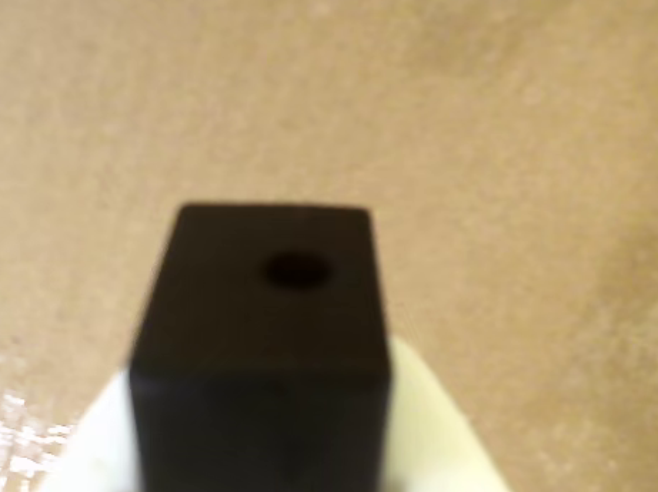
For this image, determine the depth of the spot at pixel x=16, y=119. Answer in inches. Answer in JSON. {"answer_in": 6}
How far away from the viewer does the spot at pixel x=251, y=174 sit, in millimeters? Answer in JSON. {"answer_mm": 158}
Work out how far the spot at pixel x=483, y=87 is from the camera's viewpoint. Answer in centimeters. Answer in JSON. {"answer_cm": 16}
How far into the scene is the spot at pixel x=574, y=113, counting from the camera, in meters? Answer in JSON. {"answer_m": 0.16}
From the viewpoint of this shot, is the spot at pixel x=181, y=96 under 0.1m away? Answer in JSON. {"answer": false}
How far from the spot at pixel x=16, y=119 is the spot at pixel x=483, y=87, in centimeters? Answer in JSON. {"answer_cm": 6}
